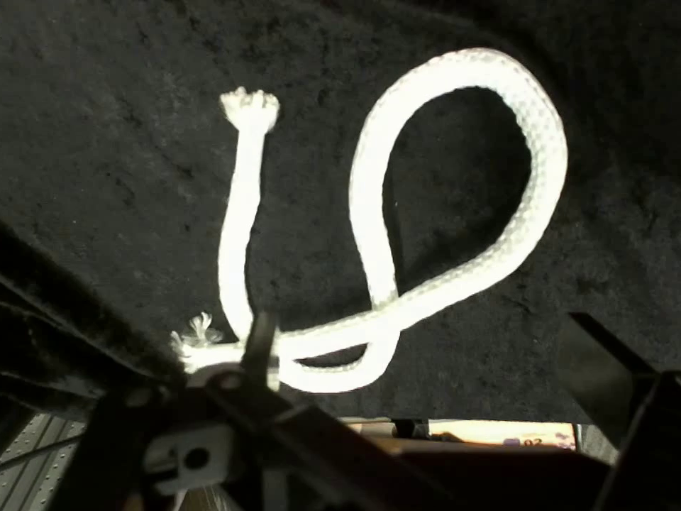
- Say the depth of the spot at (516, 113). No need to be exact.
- Depth: 21 centimetres.
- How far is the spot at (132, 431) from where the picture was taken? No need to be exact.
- Roughly 10 centimetres from the viewpoint.
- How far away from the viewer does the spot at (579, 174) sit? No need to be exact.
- 23 centimetres from the camera.
